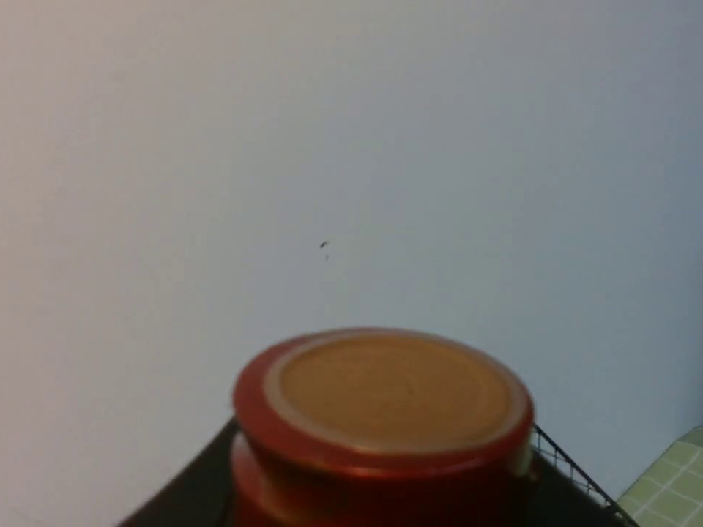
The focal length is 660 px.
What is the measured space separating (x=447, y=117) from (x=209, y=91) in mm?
169

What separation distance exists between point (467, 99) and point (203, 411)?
25.1 cm

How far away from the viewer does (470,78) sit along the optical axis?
1.391ft

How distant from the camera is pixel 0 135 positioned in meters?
0.250

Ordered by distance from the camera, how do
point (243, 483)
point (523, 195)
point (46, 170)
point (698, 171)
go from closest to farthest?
point (243, 483)
point (46, 170)
point (523, 195)
point (698, 171)

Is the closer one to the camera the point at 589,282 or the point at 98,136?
the point at 98,136

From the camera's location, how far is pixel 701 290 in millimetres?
794

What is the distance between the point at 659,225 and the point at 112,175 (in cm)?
56.0

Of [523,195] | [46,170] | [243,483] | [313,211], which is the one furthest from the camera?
[523,195]

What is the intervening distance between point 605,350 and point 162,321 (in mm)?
481

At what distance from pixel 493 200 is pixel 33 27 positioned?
0.312 metres

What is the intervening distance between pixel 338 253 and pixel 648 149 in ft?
1.233

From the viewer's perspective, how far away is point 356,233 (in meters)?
0.385

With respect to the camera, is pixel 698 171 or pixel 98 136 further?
pixel 698 171

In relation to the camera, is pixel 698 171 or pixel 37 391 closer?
pixel 37 391

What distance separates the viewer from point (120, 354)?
303mm

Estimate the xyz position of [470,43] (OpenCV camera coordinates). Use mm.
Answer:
(74, -138, 416)

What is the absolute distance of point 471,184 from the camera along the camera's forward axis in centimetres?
44.9

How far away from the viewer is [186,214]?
30.9 cm

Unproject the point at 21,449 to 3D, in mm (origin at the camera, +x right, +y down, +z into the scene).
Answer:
(-140, 79, 280)

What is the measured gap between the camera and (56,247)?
27.3 centimetres

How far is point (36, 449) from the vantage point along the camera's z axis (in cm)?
28.4

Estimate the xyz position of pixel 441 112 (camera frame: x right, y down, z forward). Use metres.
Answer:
(0.056, -0.094, 0.412)
